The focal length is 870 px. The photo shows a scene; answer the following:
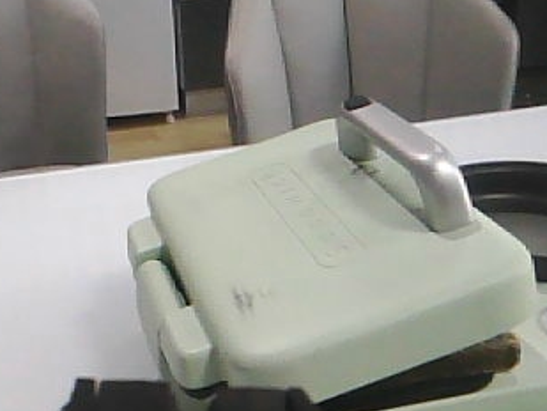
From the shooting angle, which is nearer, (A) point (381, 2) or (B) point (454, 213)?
(B) point (454, 213)

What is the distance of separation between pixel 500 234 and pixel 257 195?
6.24 inches

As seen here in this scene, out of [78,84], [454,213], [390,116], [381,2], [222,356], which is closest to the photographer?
[222,356]

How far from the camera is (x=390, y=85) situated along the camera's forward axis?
1486 millimetres

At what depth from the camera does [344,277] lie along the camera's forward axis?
44.7 cm

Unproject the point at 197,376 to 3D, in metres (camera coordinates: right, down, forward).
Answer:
(-0.038, 0.087, 0.435)

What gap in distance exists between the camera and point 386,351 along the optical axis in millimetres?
420

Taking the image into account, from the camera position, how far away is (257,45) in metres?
1.367

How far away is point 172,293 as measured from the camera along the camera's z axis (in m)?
0.500

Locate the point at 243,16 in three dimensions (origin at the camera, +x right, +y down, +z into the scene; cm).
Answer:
(-4.8, -29.3, 136.5)

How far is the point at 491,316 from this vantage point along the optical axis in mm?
429

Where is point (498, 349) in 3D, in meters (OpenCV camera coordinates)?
(0.114, 0.074, 0.453)

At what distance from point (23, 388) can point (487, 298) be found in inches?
11.89

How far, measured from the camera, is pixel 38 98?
1715 millimetres

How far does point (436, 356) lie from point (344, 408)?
52mm

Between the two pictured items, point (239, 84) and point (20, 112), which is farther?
point (20, 112)

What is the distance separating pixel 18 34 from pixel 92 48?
0.154m

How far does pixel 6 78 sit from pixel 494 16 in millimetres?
915

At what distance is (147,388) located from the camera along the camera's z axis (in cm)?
10.9

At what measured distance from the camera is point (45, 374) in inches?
22.28

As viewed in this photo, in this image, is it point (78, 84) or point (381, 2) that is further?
point (78, 84)

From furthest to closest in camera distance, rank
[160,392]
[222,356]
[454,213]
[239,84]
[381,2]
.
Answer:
[381,2] > [239,84] > [454,213] > [222,356] > [160,392]

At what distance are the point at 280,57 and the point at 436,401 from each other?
1034 mm
